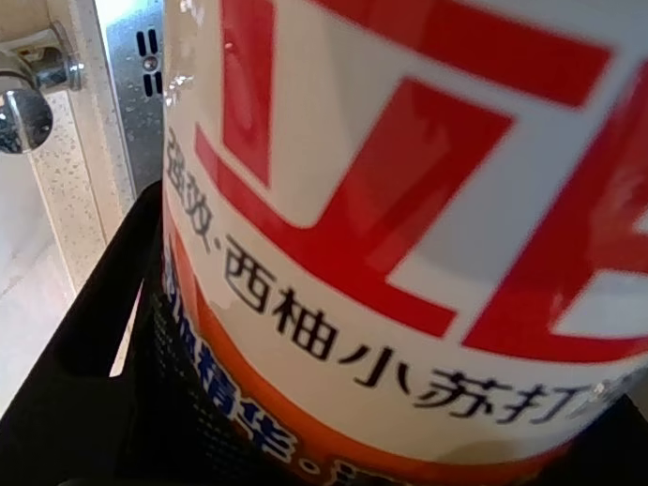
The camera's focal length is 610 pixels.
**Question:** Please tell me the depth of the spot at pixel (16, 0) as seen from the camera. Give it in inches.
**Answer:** 16.8in.

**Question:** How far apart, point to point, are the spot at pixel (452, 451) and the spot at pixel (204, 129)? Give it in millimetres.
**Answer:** 40mm.

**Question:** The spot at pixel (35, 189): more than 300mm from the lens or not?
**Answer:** Yes.

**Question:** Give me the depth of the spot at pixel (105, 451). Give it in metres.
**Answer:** 0.069m.

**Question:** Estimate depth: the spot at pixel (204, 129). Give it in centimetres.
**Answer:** 5.5cm.

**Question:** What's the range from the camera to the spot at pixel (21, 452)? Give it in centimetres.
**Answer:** 6.7cm.

